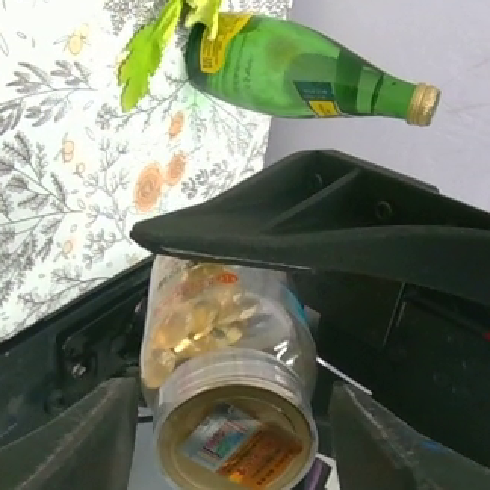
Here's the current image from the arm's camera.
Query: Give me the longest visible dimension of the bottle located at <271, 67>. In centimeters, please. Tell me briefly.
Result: 18.7 cm, roughly.
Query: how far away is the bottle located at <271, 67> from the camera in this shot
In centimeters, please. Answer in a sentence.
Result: I'd say 42.5 cm.
